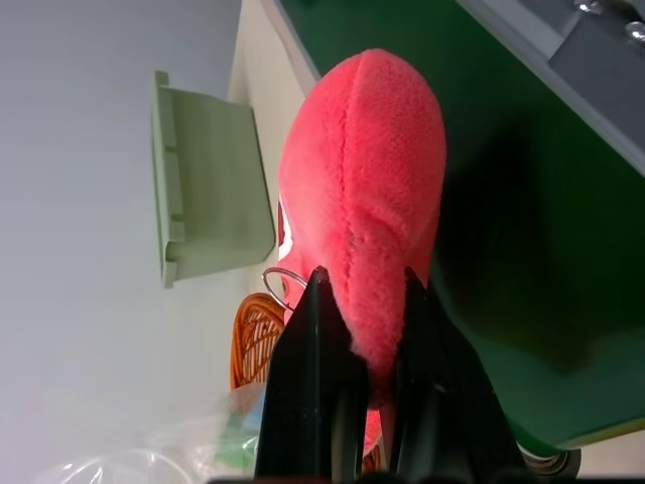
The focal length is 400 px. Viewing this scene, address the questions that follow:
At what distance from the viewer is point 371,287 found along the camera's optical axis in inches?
2.50

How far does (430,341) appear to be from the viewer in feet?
0.202

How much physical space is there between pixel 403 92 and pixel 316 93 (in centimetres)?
2.0

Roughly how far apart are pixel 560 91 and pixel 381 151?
6.0 centimetres

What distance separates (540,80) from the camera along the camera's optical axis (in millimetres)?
107

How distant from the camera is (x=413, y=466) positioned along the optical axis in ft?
0.205

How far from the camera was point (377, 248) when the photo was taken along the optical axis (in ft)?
0.218

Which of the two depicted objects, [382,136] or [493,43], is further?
[493,43]

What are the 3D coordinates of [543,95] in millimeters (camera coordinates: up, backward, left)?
(40, -105, -59)

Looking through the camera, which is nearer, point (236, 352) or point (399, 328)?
point (399, 328)

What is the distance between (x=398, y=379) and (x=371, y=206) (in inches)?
1.14

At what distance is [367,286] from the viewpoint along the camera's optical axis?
0.064 meters

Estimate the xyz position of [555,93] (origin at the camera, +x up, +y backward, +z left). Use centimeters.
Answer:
(3.9, -10.2, -6.0)

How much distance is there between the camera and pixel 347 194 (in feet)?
0.230

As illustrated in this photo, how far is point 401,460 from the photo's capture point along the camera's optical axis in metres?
0.064

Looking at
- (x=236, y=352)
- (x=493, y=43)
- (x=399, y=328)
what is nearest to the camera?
(x=399, y=328)

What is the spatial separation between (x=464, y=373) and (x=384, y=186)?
0.111 feet

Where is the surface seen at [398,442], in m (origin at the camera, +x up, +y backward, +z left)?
(-0.032, -0.063, -0.012)

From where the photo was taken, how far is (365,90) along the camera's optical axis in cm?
7.6

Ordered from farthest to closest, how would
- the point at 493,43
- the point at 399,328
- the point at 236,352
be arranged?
the point at 236,352, the point at 493,43, the point at 399,328

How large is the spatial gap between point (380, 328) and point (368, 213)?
20mm

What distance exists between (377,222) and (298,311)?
0.80 inches

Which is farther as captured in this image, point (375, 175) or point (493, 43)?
point (493, 43)
